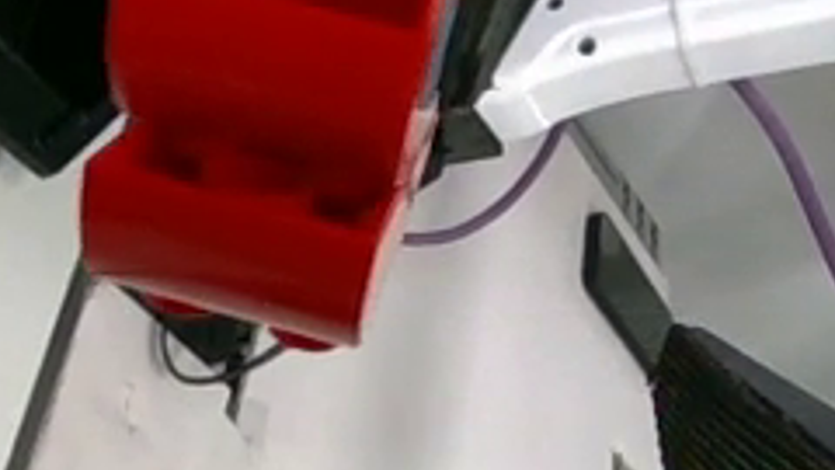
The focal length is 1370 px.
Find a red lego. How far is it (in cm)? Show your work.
Location: (269, 88)
Endpoints: (107, 19), (429, 93)
Size in the image = √((429 − 107)² + (93 − 19)²) = 330 px
True size ≈ 3.2 cm
Depth = focal length × true size ÷ size in the image = 1370 × 3.2 ÷ 330 = 13.3 cm
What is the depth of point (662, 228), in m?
1.190
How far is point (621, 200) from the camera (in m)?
1.108
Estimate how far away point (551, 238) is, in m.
0.965
